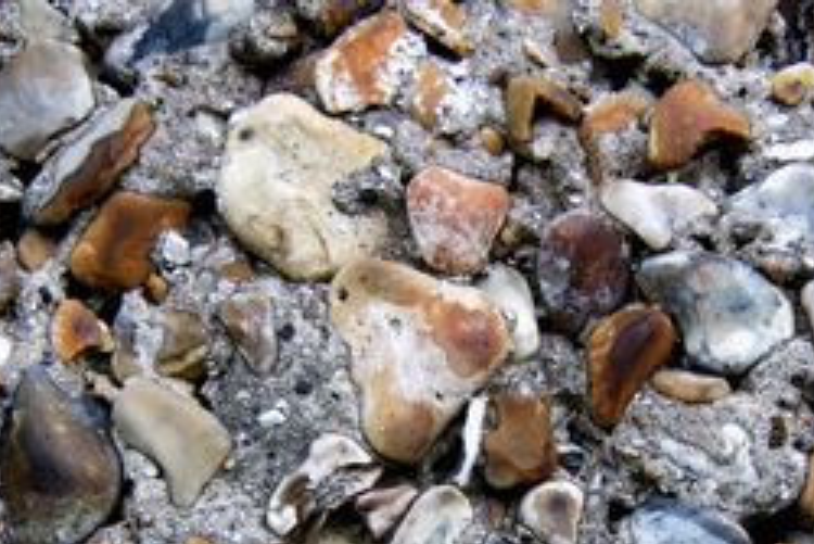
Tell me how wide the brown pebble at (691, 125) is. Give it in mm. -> Roughly 17 millimetres.
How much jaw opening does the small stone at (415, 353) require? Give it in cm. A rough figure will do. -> About 3 centimetres across.
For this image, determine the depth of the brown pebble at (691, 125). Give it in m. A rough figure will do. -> The camera is 0.57 metres from the brown pebble at (691, 125).
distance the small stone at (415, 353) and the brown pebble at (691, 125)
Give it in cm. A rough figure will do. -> I get 7 centimetres.
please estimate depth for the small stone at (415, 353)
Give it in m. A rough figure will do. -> About 0.55 metres.
